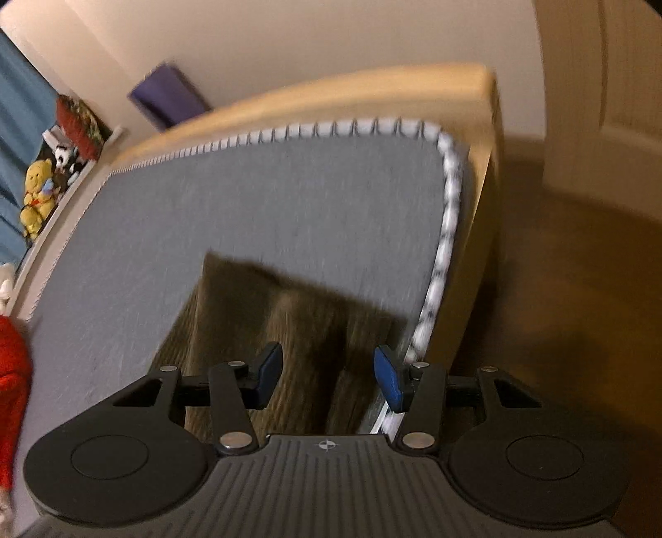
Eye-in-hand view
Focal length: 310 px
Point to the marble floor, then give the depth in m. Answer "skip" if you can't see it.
skip
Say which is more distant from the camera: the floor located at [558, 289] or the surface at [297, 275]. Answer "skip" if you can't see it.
That would be the floor located at [558, 289].
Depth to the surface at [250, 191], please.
Estimated at 0.398m.
